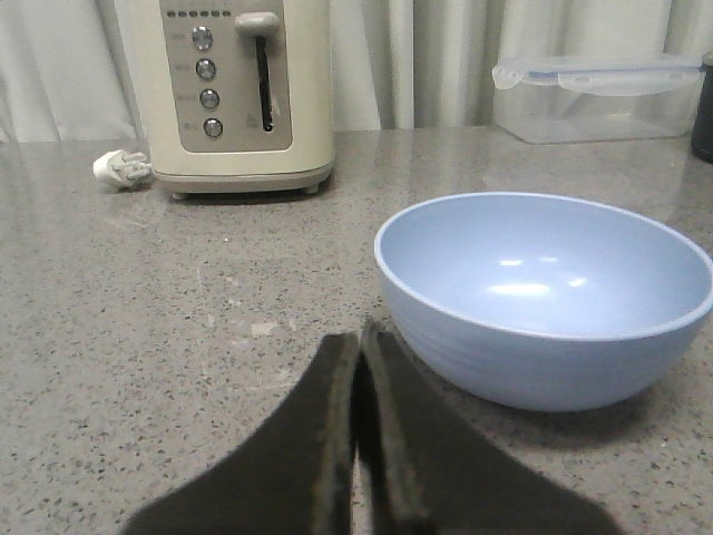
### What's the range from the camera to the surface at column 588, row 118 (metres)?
0.586 metres

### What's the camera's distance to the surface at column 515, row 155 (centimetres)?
56.2 centimetres

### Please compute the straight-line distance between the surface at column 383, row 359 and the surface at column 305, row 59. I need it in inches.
13.3 inches

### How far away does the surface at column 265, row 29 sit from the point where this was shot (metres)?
0.365 metres

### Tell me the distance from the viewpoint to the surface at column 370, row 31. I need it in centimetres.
64.8 centimetres

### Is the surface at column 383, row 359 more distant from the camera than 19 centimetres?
nope

